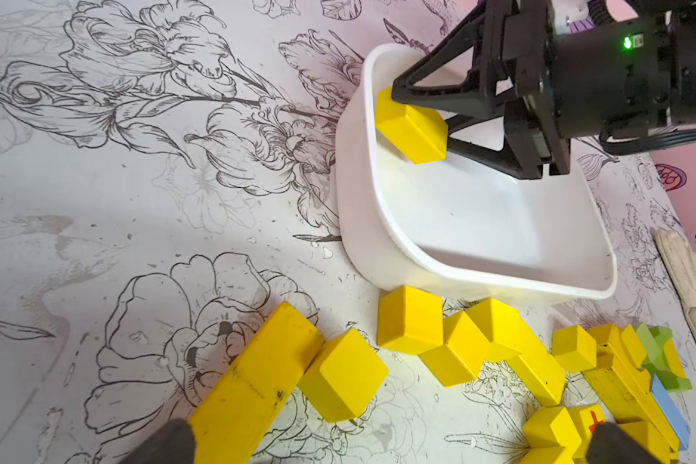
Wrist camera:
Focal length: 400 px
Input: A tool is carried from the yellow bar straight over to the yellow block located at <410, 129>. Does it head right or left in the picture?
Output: Right
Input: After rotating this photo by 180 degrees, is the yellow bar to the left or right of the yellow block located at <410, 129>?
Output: Right
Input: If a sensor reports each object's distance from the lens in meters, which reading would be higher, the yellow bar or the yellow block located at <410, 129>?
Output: The yellow block
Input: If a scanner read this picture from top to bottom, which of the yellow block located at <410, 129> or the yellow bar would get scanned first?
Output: The yellow block
